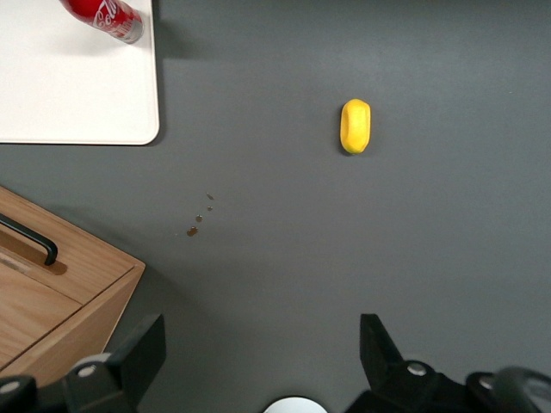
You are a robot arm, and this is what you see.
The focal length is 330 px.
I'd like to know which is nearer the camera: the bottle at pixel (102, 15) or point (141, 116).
the bottle at pixel (102, 15)
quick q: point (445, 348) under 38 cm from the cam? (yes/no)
no
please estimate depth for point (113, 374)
10.4 cm
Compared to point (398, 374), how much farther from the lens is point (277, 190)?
47.4 cm
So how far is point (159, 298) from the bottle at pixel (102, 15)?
46.2 cm
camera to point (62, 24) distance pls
51.9 cm
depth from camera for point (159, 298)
62.0 cm
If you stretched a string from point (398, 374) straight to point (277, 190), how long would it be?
48.1 cm
